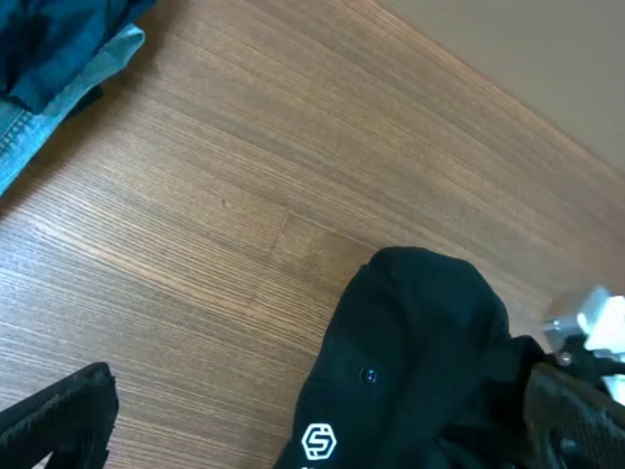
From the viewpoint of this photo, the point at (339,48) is 435 mm away.
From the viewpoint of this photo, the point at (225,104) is 369 mm away.
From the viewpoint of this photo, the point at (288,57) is 407 mm away.
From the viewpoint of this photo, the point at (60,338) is 279 mm away.
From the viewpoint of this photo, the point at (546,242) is 480 mm away.
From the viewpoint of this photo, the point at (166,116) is 346 mm away.
